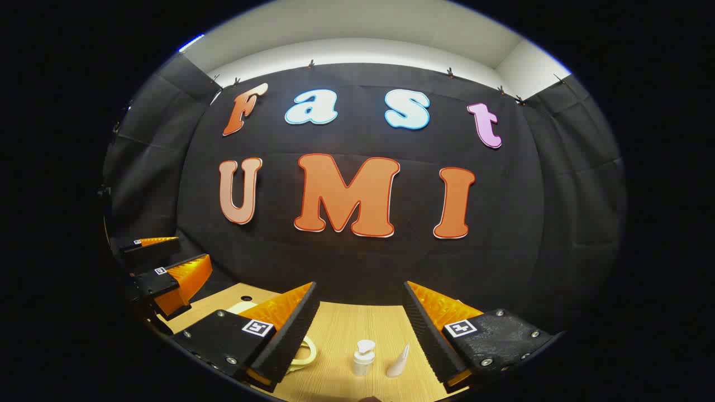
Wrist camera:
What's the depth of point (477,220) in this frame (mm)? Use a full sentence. The camera is separated from point (477,220) by 611 millimeters.
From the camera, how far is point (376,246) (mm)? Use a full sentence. From the look of it, point (376,246) is 616 millimeters from the camera.
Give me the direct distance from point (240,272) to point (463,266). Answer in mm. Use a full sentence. The estimated distance from point (463,266) to point (240,272) is 979 millimeters.
